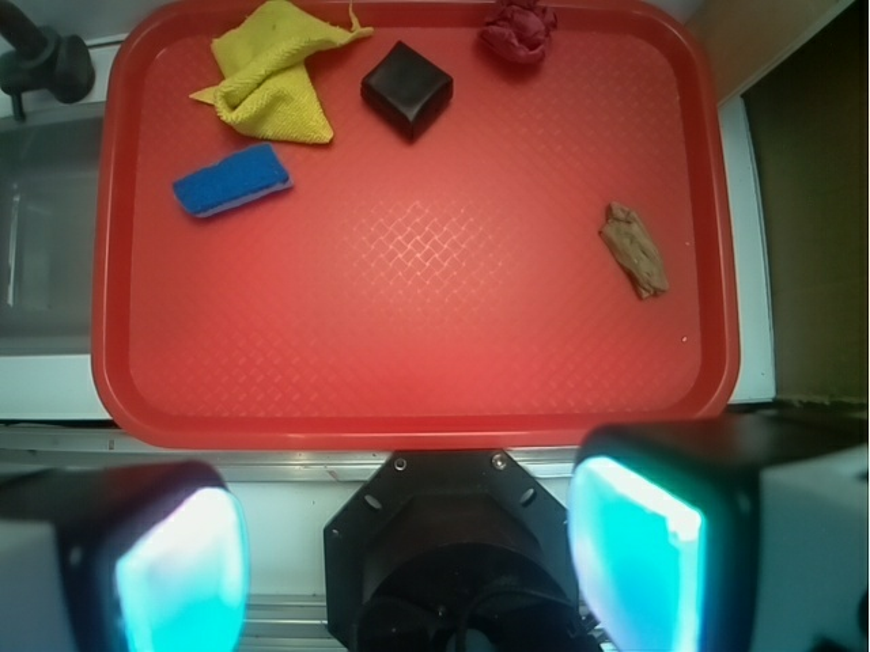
How far is it from the blue sponge at (231, 181) over to the black block at (407, 90), in cm? Digits only. 12.1
will need to grip the brown scrap at (635, 250), how wide is it
Answer in cm. Digits only. 2.5
Range to the yellow cloth at (276, 75), in cm? Digits only. 26.3
